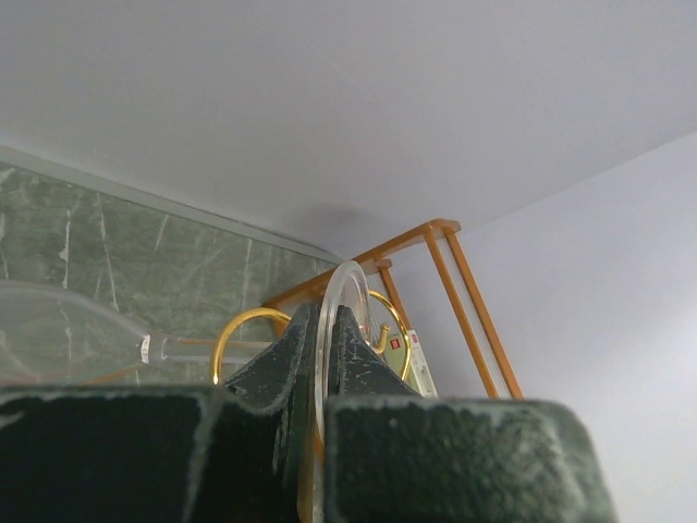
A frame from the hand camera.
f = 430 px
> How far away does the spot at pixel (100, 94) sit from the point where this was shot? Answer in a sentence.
The estimated depth of the spot at pixel (100, 94) from the camera is 417 mm.
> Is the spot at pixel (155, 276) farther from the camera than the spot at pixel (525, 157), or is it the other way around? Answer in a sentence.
Out of the spot at pixel (155, 276) and the spot at pixel (525, 157), the one further from the camera is the spot at pixel (525, 157).
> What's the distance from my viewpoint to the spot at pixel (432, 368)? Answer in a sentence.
From where the picture was taken, the spot at pixel (432, 368) is about 879 mm away.
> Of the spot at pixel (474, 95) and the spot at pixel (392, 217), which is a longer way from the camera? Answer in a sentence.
When the spot at pixel (474, 95) and the spot at pixel (392, 217) are compared by camera distance, the farther is the spot at pixel (392, 217).
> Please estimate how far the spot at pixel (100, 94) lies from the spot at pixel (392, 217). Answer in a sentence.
Going straight from the spot at pixel (100, 94) to the spot at pixel (392, 217) covers 497 mm.
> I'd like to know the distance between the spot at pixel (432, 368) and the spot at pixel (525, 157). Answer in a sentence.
The spot at pixel (432, 368) and the spot at pixel (525, 157) sit about 450 mm from each other.
